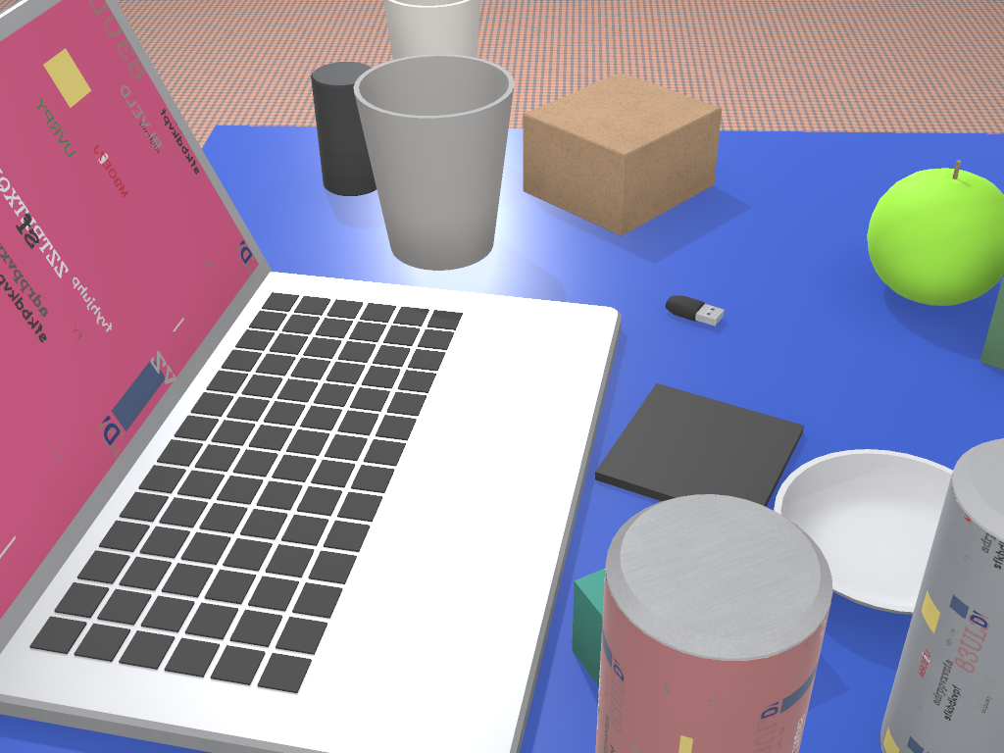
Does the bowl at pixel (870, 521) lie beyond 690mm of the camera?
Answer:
no
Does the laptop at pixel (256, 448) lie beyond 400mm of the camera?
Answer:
yes
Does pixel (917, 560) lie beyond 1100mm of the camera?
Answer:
no
